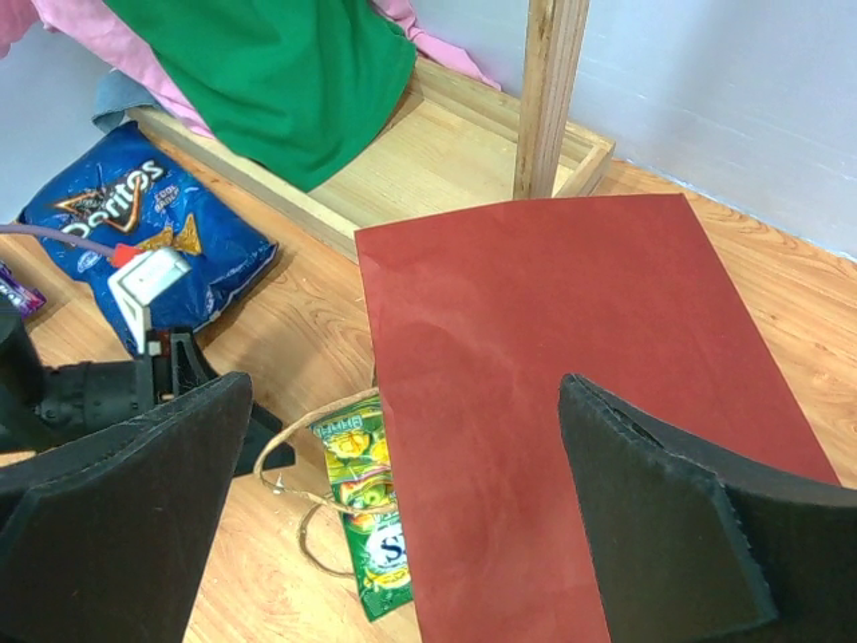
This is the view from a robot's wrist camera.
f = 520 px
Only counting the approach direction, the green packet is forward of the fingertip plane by 4.6 inches.
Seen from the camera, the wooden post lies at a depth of 11.4 inches.
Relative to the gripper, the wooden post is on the right.
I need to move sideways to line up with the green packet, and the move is 2.0 inches left.
